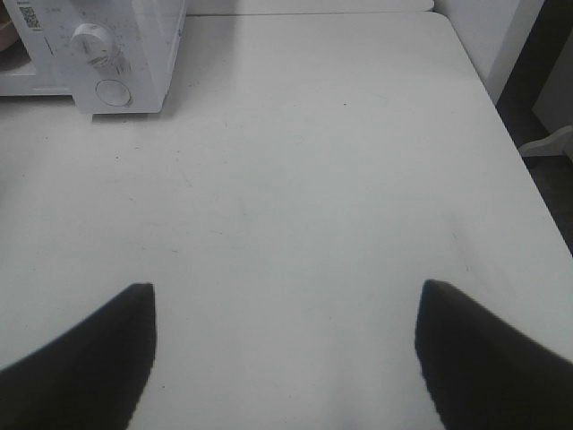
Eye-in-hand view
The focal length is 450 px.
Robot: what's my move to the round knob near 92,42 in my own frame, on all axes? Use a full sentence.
The gripper-frame move from the fingertips to the round knob near 92,42 is 17.6 centimetres left, 5.7 centimetres up and 35.4 centimetres forward.
